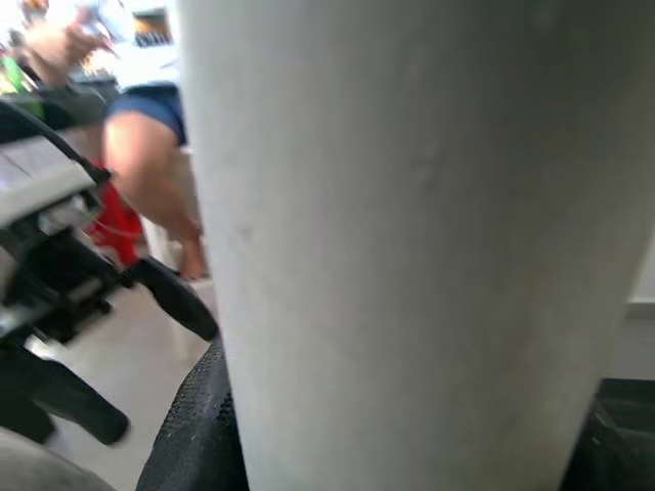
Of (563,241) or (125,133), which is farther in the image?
(125,133)

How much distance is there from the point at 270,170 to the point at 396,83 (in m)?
0.016

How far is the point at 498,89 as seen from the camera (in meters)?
0.040

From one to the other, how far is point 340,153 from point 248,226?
1.5 cm

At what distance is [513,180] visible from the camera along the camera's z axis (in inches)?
1.69

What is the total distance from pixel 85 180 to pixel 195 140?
149mm

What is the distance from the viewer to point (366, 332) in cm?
5.1

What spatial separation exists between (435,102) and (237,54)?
0.021 m

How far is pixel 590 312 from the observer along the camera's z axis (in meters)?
0.052

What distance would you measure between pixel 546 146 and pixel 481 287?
0.65 inches

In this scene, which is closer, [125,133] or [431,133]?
[431,133]

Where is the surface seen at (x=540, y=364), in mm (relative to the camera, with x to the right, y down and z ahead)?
(27, 16, 53)

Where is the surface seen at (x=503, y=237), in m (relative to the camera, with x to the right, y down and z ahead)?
(0.019, 0.000, 0.045)

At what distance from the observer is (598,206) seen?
4.6 cm

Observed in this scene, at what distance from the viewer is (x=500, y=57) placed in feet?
0.129

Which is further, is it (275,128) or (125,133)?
(125,133)

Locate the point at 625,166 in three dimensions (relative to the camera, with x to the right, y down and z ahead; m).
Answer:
(0.032, -0.008, 0.044)

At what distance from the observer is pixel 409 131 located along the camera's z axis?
4.2 cm

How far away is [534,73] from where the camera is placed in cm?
4.0

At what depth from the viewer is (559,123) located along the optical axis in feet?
0.135
